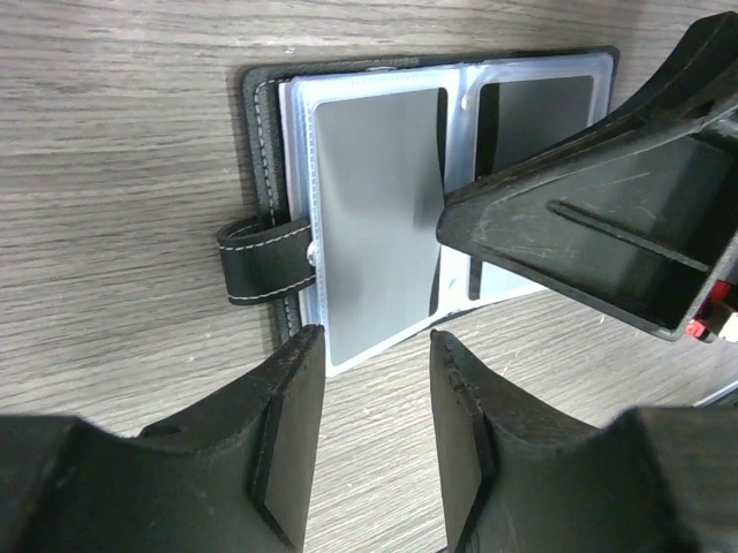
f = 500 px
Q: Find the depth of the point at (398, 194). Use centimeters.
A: Looks like 16.1 centimeters.
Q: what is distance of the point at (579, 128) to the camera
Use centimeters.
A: The camera is 19.9 centimeters from the point at (579, 128).
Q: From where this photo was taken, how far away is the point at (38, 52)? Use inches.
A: It's 4.4 inches away.
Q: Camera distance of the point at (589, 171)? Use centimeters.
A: The camera is 14.7 centimeters from the point at (589, 171).
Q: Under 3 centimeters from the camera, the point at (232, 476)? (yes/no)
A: no
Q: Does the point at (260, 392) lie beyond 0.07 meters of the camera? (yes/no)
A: yes
